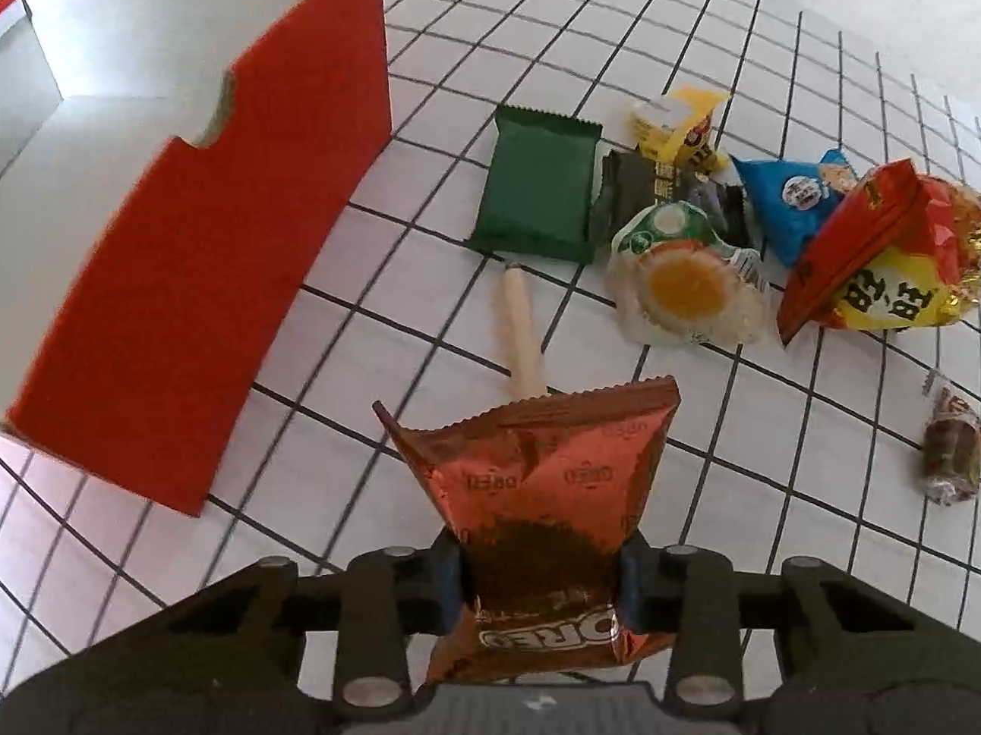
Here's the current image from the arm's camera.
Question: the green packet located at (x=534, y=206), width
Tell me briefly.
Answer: Close to 46 millimeters.

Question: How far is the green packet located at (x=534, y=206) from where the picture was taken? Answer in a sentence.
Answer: The camera is 235 millimeters from the green packet located at (x=534, y=206).

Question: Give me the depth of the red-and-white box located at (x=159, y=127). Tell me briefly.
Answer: Around 241 millimeters.

